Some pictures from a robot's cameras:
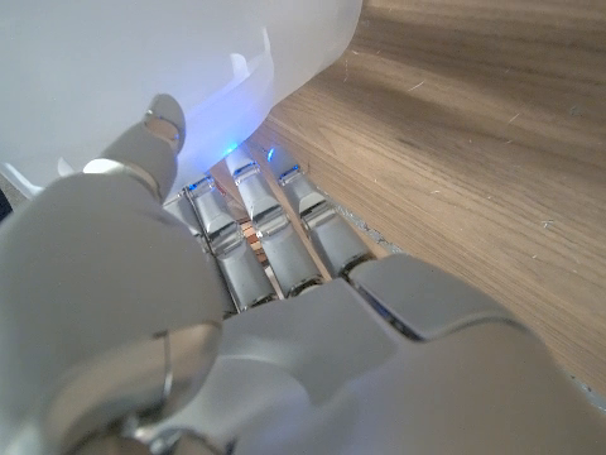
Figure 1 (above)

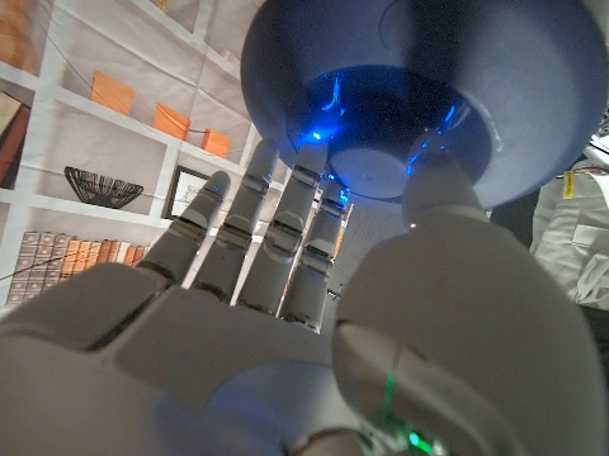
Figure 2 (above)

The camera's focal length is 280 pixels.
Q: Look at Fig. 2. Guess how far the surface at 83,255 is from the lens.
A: About 42.2 cm.
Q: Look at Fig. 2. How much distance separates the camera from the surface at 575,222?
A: About 100.9 cm.
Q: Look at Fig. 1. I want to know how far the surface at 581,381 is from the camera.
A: About 28.0 cm.
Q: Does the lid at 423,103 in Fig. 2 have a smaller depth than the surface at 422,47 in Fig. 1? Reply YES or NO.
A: YES.
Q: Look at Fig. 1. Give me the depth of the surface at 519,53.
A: About 19.3 cm.
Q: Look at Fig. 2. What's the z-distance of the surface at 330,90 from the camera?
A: About 12.5 cm.
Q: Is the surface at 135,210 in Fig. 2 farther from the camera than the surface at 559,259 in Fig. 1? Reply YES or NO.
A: YES.
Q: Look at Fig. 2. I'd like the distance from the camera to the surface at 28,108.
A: About 33.4 cm.
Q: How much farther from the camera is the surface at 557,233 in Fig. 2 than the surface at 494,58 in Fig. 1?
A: 83.5 cm.
